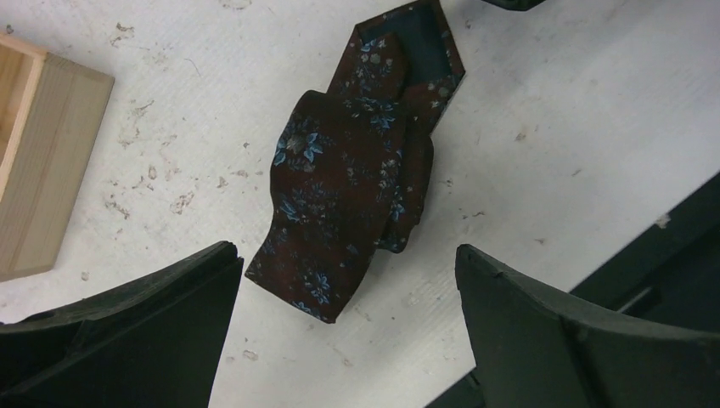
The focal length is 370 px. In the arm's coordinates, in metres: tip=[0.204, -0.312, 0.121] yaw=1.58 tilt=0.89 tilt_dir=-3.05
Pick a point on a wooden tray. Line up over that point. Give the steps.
Wooden tray: pixel (53, 91)
Where the gripper would land: (354, 242)
Gap right in the picture ≈ -0.198 m
Gap up in the picture ≈ 0.091 m
Picture right, in the arm's axes = (cos(yaw), sin(yaw)) = (cos(1.58), sin(1.58)) = (-0.009, 1.000)
Picture up, in the arm's axes = (-sin(yaw), cos(yaw)) = (-1.000, -0.009)
Move = gap right × picture right + gap up × picture up = -0.198 × (-0.009, 1.000) + 0.091 × (-1.000, -0.009) = (-0.089, -0.199) m
Goal = tip + move = (0.204, -0.312) + (-0.089, -0.199) = (0.115, -0.511) m
Length of the move = √((-0.089)² + (-0.199)²) = 0.218 m
Lined up already (within 0.02 m)? 0.218 ≥ 0.02, so no
